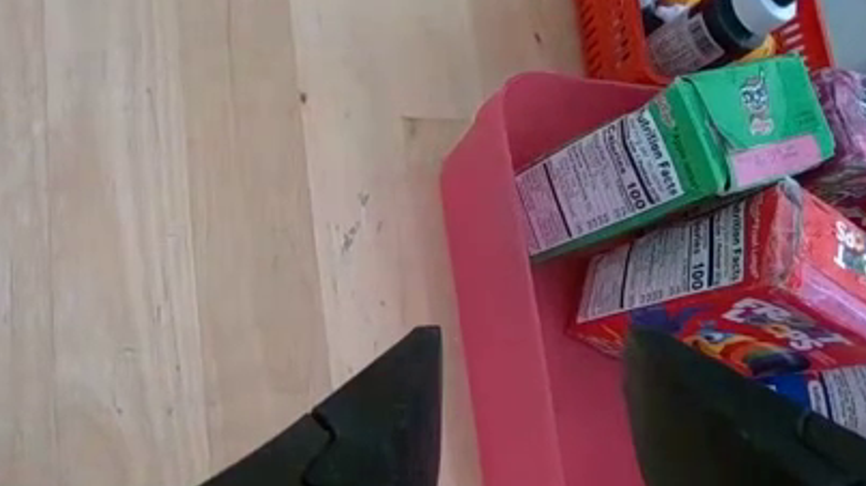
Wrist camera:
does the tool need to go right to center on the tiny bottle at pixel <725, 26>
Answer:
Yes.
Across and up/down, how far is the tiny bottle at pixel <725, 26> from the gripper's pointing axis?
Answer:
Right: 11.0 cm, then up: 3.2 cm.
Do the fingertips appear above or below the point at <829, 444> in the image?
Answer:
Above.
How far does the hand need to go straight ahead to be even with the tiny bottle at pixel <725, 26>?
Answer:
24.0 cm.
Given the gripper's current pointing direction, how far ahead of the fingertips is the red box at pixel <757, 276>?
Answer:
11.9 cm.
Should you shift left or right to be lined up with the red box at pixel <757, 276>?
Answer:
Right.
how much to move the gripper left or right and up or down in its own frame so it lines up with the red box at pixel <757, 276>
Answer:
Right: 8.8 cm, then down: 4.0 cm.
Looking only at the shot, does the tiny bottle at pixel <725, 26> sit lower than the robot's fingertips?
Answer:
No.
